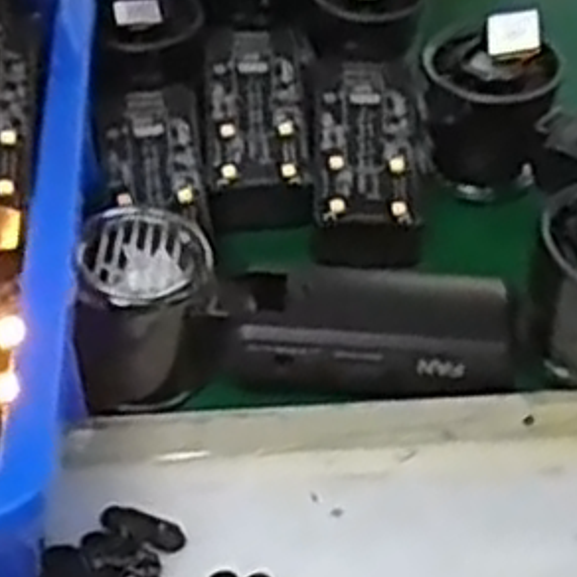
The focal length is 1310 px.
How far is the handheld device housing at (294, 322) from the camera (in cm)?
47.8
